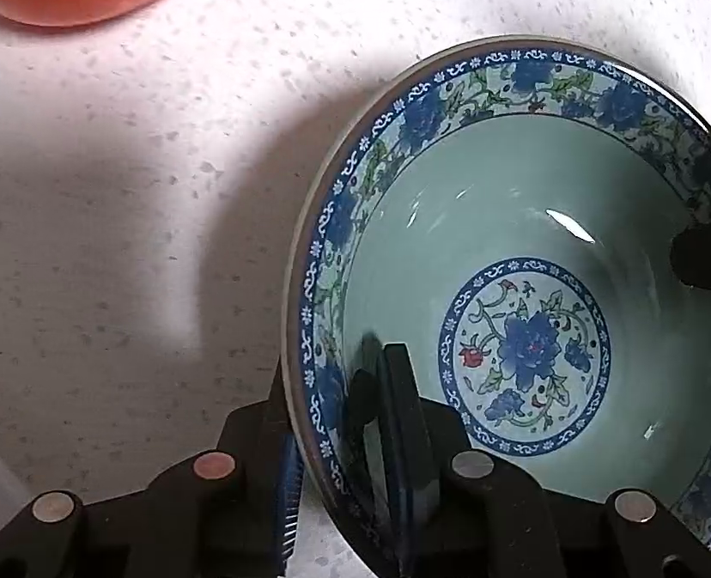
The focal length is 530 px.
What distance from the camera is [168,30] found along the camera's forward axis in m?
0.15

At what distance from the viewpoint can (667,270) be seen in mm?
152

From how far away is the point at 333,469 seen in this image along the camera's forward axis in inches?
3.73

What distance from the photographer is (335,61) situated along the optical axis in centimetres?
16.0

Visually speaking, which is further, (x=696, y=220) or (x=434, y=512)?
(x=696, y=220)

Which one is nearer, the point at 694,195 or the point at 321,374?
the point at 321,374

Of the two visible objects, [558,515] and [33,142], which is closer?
[558,515]

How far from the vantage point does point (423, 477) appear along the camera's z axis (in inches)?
3.14

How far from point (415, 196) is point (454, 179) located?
0.01 meters

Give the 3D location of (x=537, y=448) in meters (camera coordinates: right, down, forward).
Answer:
(0.055, 0.050, 0.152)

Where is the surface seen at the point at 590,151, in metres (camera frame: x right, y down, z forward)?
(0.070, -0.040, 0.144)

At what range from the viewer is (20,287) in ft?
0.42

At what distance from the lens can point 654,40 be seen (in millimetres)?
205

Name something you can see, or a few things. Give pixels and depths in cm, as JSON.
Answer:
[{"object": "table", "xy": [36, 194], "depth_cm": 13.3}, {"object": "blue flower bowl", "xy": [543, 314], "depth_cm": 15.7}]

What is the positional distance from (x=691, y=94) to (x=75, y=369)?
0.896ft

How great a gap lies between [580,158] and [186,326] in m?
0.12

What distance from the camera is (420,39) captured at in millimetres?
169

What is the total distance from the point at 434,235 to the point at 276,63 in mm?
74
